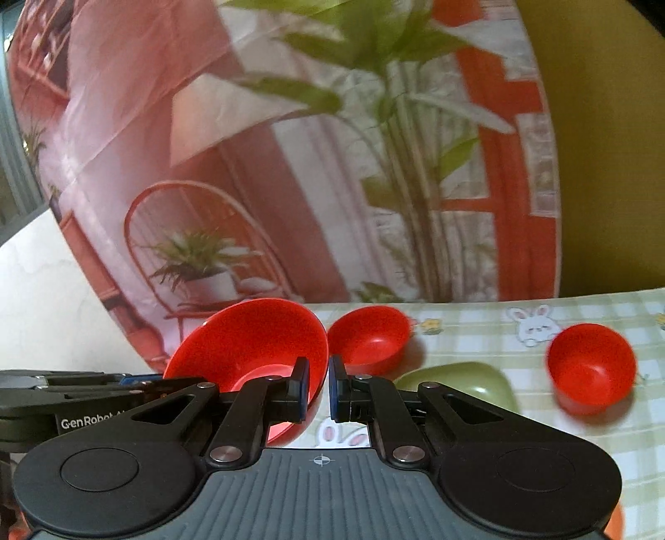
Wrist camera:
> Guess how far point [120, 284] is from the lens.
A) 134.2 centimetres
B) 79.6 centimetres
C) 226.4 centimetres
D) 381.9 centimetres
B) 79.6 centimetres
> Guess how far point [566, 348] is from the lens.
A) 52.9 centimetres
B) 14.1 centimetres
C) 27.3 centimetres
C) 27.3 centimetres
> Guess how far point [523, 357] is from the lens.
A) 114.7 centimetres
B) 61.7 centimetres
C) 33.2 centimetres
C) 33.2 centimetres
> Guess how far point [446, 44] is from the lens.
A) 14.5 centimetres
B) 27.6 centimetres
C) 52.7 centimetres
B) 27.6 centimetres
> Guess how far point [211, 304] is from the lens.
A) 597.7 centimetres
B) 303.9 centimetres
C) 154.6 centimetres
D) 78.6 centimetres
D) 78.6 centimetres
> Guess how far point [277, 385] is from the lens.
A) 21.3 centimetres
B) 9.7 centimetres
B) 9.7 centimetres
